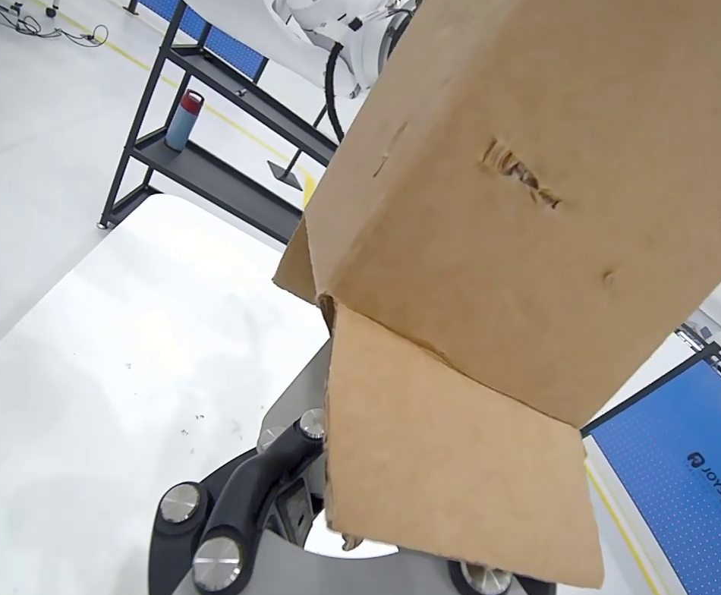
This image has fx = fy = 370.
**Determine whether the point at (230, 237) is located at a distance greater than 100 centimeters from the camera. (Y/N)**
N.

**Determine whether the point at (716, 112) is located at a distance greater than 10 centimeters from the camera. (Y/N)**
N.

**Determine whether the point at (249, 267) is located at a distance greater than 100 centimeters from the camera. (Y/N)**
N.

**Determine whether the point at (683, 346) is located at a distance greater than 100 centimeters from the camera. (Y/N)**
Y.

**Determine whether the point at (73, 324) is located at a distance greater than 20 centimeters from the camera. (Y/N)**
Y.

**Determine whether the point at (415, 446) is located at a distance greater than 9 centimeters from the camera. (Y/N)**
N.

